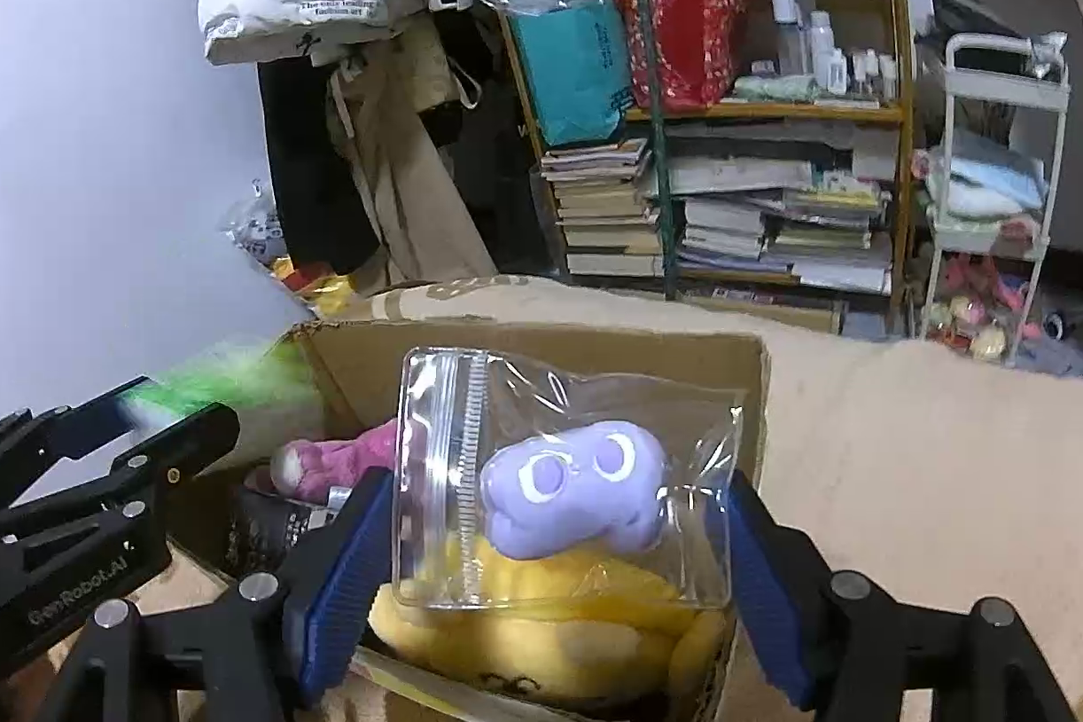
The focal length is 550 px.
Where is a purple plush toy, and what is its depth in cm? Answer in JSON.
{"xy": [571, 501], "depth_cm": 11.0}
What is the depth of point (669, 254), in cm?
98.6
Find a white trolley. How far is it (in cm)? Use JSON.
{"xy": [987, 208], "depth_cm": 57.3}
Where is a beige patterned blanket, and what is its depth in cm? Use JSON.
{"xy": [996, 501], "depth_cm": 21.1}
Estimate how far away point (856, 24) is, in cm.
80.2
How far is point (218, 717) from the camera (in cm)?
4.5
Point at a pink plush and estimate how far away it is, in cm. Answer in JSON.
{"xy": [341, 457], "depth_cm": 22.4}
